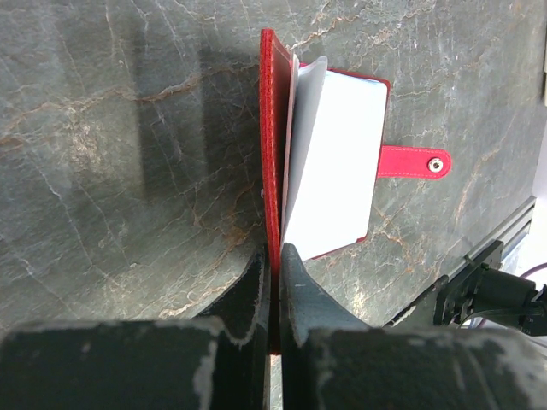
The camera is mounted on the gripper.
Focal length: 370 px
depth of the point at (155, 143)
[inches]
approx. 5.4 inches
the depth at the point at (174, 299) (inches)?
approx. 6.3 inches
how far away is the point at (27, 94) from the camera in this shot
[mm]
approx. 107 millimeters
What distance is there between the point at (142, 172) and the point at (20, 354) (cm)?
approx. 11.0 centimeters
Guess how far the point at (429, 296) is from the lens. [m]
approx. 0.381 meters
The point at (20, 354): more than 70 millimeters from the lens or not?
no
